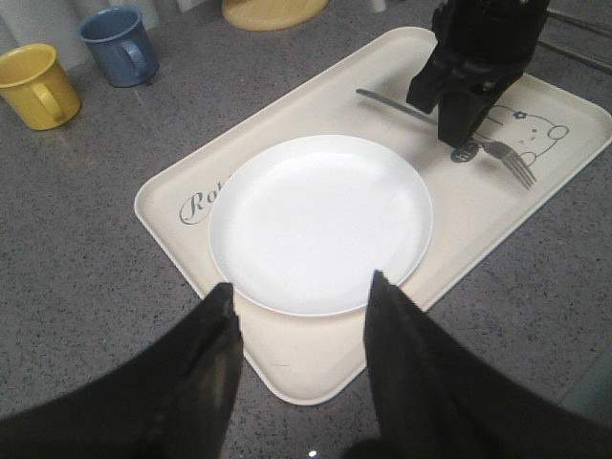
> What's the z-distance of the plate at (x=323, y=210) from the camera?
around 16.0 in
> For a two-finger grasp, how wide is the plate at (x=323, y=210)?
around 7.2 in
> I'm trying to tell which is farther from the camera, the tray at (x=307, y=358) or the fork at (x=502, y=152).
the fork
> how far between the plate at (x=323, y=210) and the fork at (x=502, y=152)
around 6.2 in
